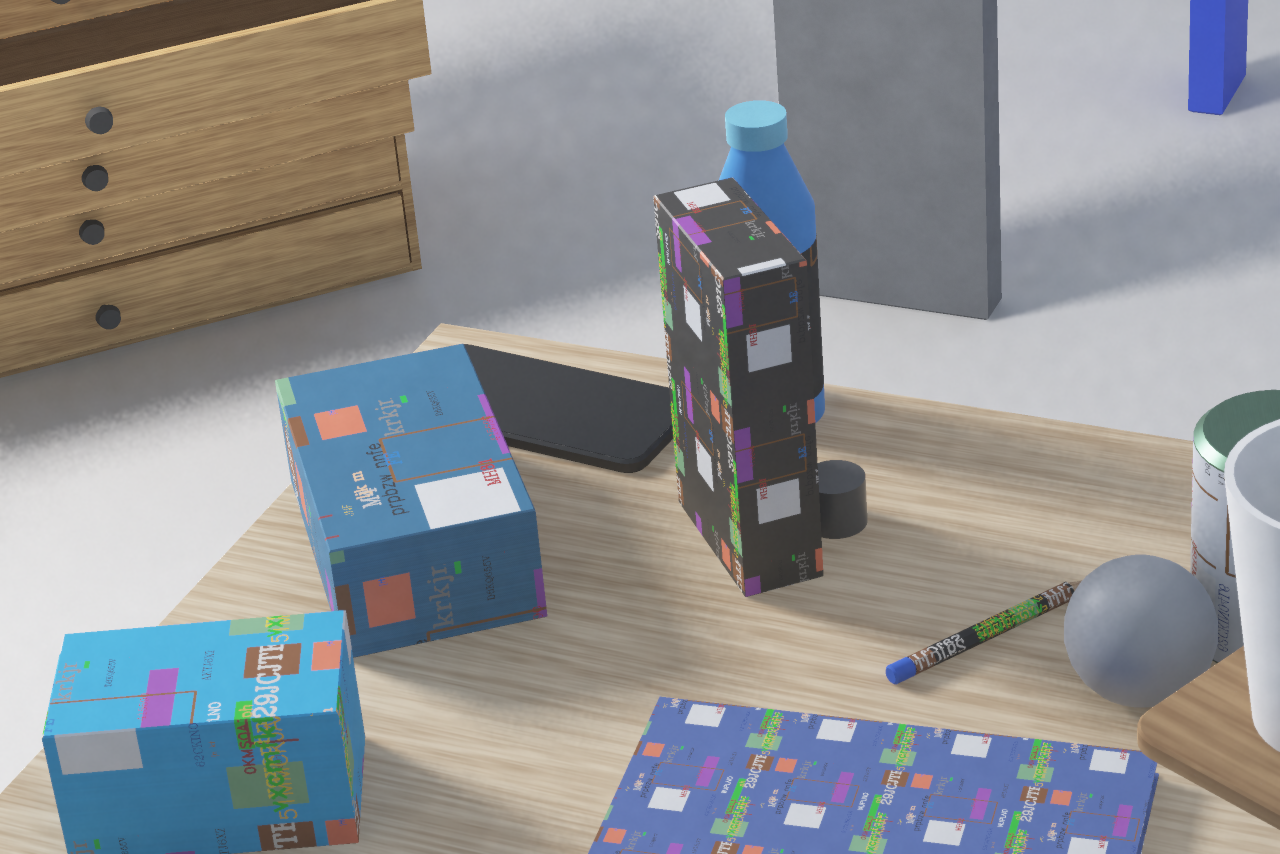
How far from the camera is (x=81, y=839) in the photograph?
129.2cm

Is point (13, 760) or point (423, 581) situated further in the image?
point (13, 760)

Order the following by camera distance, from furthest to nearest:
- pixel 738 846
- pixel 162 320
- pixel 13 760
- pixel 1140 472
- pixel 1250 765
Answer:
pixel 162 320
pixel 13 760
pixel 1140 472
pixel 738 846
pixel 1250 765

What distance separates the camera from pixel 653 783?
1.299 metres

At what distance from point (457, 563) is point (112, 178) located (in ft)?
6.079

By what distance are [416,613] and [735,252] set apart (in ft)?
0.739

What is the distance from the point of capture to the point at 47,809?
133.6cm

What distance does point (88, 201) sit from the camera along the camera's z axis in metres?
3.169

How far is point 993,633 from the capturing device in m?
1.384

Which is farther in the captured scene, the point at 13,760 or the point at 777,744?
the point at 13,760

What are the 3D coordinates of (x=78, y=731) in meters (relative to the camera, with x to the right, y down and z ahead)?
(-0.233, 0.126, 1.264)

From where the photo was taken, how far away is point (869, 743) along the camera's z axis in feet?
4.303

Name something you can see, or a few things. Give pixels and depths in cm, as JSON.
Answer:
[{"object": "box", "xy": [207, 737], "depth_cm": 126.6}, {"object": "pencil", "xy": [980, 632], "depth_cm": 138.2}]

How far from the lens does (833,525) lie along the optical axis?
1.464m

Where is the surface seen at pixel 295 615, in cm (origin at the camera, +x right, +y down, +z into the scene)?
(-15.0, 8.2, 132.4)

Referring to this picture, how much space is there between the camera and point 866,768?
1.297 metres

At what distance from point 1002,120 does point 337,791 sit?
8.289 ft

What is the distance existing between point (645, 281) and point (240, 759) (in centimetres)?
217.0
